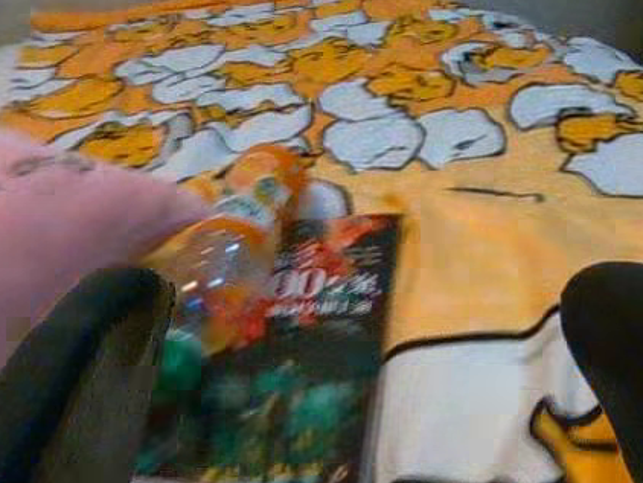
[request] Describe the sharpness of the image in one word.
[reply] Blurry
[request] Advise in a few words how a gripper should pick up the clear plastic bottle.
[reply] Grip gently around its middle
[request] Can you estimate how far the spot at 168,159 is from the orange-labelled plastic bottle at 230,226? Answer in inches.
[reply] 11.7 inches
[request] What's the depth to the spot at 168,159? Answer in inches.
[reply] 25.0 inches
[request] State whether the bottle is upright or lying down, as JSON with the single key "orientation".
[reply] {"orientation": "lying down"}
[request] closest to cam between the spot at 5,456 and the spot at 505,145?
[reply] the spot at 5,456
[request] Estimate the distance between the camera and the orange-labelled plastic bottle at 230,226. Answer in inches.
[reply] 14.4 inches
